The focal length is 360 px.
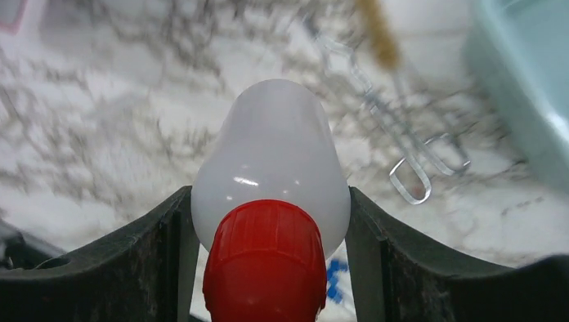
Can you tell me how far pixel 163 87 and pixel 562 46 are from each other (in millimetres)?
437

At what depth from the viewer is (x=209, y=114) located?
0.43 meters

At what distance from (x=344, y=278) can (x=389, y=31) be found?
34.8 cm

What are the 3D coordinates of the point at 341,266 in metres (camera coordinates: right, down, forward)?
(0.016, 0.029, 0.098)

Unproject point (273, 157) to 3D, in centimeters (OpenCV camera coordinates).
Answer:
(-0.4, -0.1, 11.9)

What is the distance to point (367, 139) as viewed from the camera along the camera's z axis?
39.1 cm

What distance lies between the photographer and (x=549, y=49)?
0.35 metres

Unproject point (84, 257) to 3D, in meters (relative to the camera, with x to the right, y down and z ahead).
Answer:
(-0.044, 0.021, 0.078)

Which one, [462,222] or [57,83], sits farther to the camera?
[57,83]

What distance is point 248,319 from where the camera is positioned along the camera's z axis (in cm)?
8.2

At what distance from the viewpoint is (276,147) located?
0.401ft

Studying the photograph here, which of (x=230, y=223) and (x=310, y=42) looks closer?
(x=230, y=223)

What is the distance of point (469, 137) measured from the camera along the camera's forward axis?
36.9cm

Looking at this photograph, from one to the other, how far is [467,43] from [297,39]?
0.582ft

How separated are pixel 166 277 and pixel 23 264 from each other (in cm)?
53.0

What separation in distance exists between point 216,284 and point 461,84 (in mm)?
363

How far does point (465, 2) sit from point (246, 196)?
0.37 m

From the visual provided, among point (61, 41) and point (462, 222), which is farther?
point (61, 41)

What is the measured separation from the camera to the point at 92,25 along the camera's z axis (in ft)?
1.49

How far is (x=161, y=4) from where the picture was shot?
43.4cm

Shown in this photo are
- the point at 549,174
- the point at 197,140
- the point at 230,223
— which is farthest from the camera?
the point at 197,140

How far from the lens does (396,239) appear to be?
89 millimetres

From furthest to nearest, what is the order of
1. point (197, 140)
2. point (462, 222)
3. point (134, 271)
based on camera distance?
1. point (197, 140)
2. point (462, 222)
3. point (134, 271)
